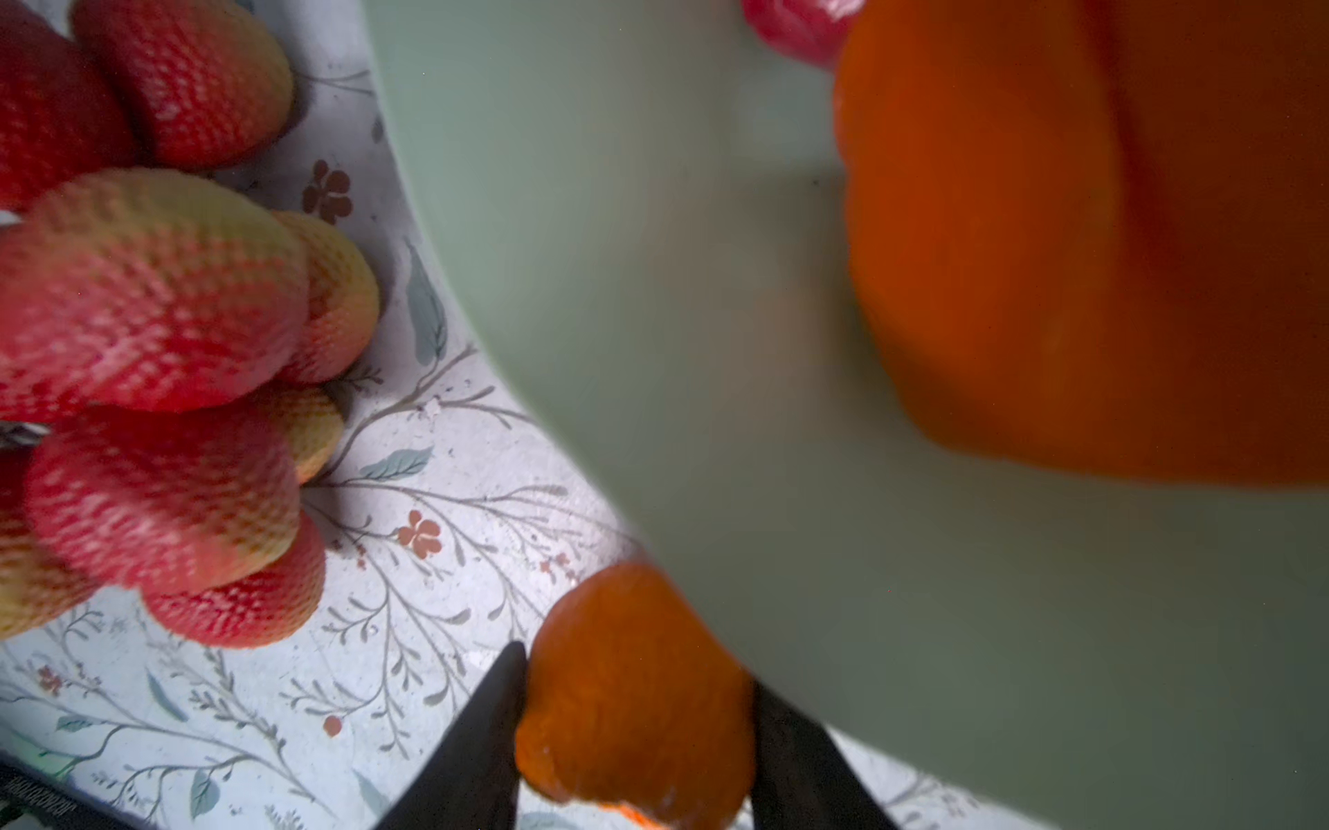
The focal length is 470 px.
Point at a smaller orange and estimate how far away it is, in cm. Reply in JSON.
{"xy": [606, 748], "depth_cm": 6.8}
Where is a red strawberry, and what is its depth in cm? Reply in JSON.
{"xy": [163, 499], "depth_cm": 7.9}
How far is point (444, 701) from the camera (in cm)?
15.7
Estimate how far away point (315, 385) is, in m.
0.143
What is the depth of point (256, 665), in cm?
17.8
